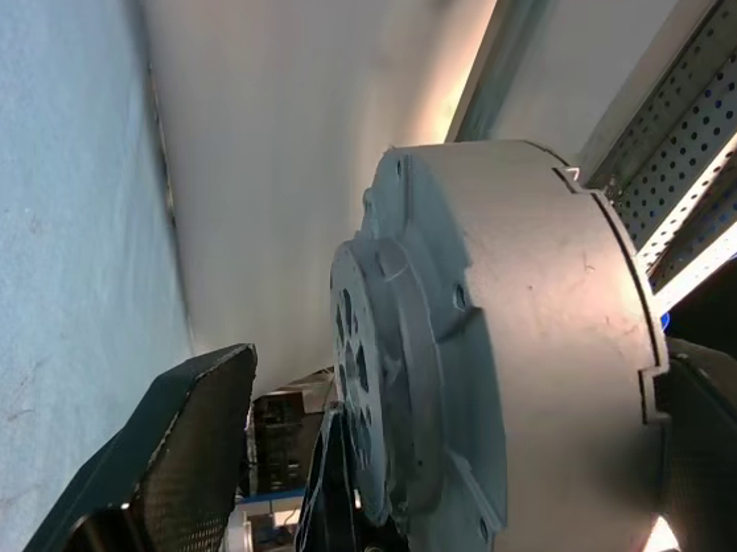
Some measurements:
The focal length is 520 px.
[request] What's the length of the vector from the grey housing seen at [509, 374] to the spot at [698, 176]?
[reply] approximately 694 millimeters
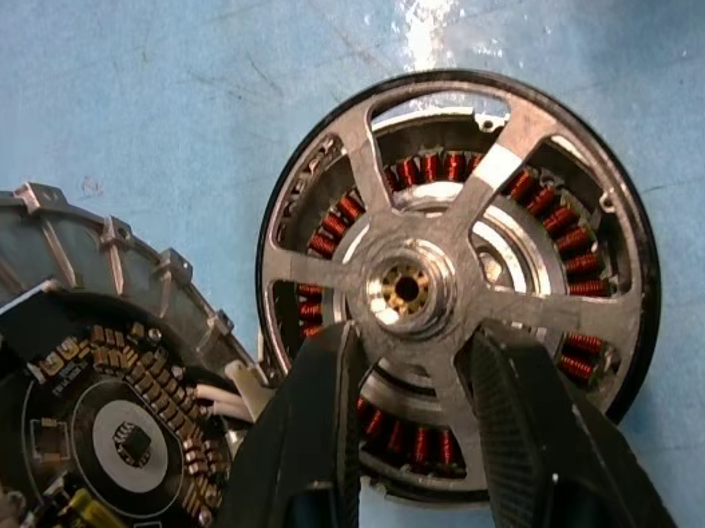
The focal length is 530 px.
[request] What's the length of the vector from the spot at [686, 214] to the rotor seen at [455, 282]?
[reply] approximately 81 millimeters
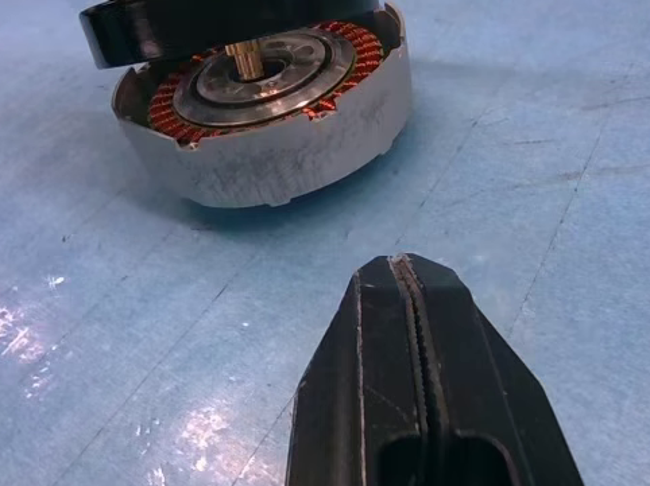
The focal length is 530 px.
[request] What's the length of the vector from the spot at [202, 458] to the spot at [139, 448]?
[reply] approximately 17 millimeters
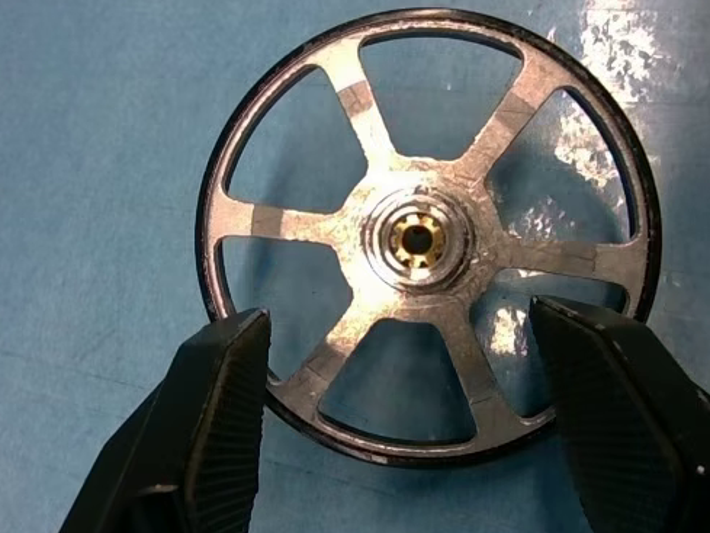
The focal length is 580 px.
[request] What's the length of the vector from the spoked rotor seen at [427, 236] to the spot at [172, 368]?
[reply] approximately 48 millimeters
